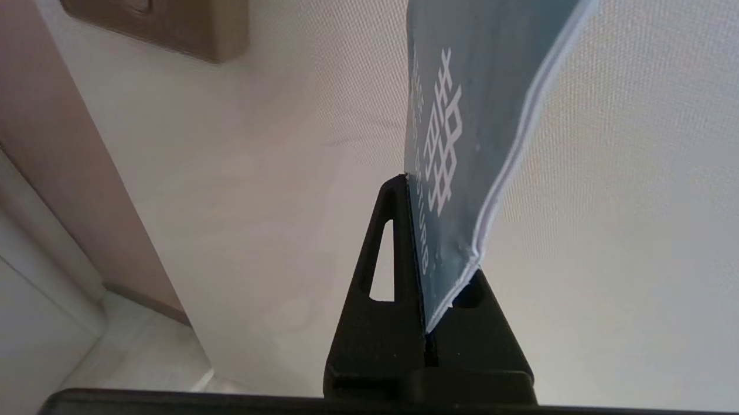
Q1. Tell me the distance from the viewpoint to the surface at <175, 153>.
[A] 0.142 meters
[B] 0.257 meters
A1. B

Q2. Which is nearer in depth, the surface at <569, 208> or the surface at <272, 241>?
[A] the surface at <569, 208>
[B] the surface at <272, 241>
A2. A

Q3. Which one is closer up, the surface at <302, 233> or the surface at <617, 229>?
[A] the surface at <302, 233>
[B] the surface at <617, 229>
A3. B

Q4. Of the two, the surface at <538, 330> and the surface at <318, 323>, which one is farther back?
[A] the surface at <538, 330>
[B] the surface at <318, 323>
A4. B

